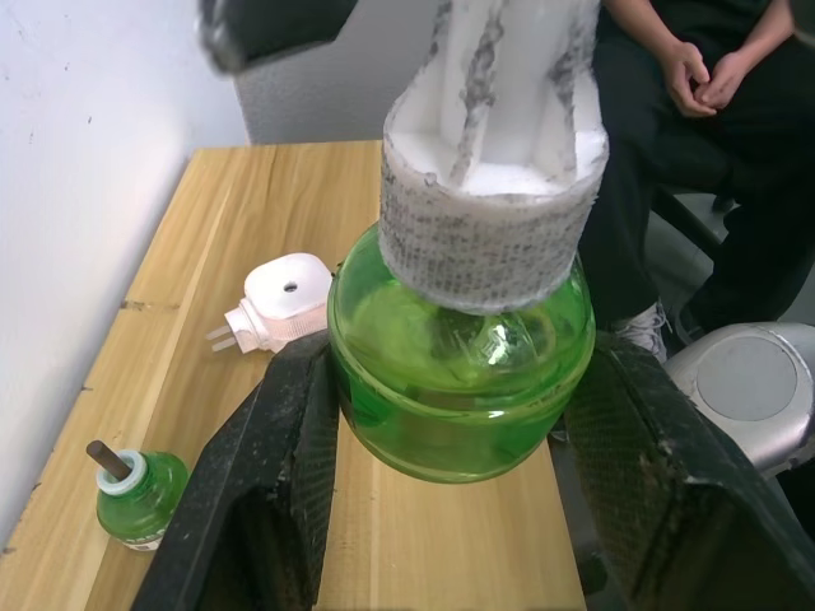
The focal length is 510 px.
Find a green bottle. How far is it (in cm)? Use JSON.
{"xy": [453, 395], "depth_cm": 6.9}
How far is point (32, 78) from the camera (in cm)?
32.0
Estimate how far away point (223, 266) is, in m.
0.402
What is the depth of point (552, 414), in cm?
7.6
